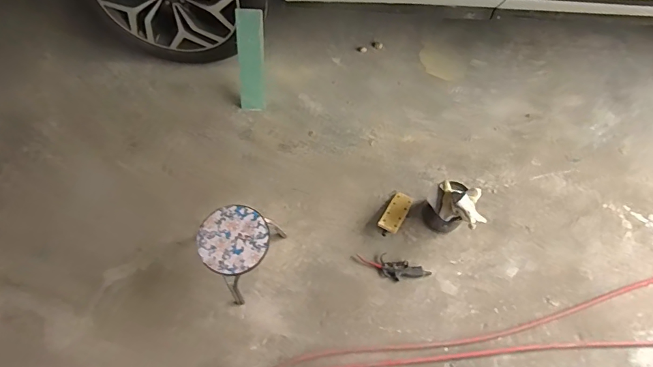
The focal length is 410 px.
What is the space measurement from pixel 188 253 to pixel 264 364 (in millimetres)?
473

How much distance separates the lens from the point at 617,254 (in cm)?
146.6

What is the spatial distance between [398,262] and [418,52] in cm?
97.0

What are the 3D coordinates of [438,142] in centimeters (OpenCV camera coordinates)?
(46.2, -16.7, 167.5)

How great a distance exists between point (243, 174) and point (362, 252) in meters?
0.575

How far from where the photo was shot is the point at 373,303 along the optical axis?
141.2cm

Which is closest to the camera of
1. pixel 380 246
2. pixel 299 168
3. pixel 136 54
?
pixel 380 246

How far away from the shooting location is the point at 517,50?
1.841 metres

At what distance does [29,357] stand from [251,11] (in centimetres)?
142.2

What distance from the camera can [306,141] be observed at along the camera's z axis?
171.8 centimetres

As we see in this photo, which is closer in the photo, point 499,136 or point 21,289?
point 21,289

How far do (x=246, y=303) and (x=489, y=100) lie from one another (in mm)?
1310

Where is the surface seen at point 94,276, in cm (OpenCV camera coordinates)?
(-84.7, 33.9, 148.2)

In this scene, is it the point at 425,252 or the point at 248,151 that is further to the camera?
the point at 248,151

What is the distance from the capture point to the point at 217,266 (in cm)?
127.1

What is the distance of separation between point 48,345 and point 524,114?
6.500ft

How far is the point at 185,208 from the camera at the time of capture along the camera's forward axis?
161.2cm

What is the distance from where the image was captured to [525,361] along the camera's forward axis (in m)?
1.332

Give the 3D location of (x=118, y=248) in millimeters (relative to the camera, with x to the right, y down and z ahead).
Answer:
(-789, 248, 1545)

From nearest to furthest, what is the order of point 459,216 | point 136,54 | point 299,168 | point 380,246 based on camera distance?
1. point 459,216
2. point 380,246
3. point 299,168
4. point 136,54

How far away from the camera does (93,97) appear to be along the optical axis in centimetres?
185.3

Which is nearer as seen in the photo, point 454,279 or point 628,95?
point 454,279

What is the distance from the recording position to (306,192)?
162.3cm
